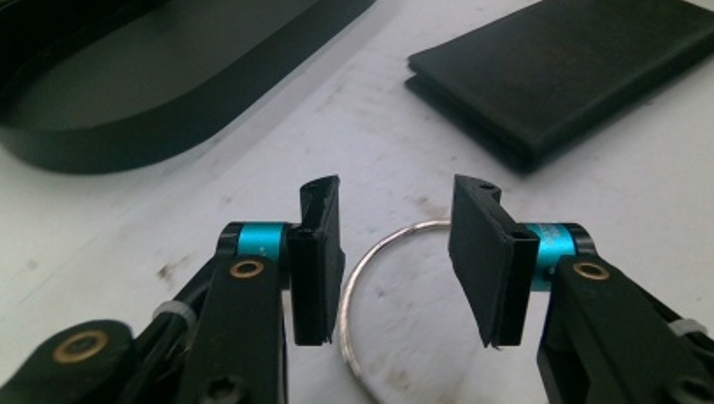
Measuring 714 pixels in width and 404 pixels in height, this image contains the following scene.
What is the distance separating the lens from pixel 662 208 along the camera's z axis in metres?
0.169

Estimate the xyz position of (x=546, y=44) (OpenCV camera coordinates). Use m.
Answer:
(0.109, -0.090, 0.216)

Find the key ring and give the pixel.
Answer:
(365, 297)

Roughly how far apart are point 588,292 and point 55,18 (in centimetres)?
32.3

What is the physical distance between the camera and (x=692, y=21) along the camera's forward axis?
222 mm

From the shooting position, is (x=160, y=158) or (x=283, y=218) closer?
(x=283, y=218)

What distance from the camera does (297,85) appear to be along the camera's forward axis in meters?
0.227

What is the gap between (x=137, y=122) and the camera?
174 millimetres

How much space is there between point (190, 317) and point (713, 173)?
23.4 cm

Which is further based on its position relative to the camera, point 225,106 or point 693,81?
point 693,81

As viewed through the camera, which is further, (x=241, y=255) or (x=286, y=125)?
(x=286, y=125)

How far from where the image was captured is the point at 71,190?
0.607 ft

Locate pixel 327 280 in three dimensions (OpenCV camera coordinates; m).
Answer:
(-0.006, 0.016, 0.081)

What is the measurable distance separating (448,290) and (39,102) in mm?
252

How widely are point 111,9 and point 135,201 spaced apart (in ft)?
0.572

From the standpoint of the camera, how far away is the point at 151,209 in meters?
0.177

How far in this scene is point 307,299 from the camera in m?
0.080

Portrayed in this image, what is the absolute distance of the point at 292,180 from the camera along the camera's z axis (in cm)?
18.5
